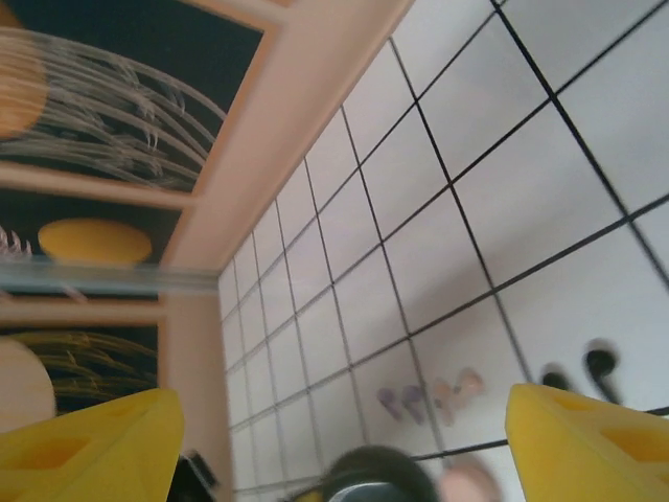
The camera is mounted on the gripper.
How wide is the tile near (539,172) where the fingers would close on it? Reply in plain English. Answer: 0.092 meters wide.
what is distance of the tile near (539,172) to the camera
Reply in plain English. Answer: Around 0.284 meters.
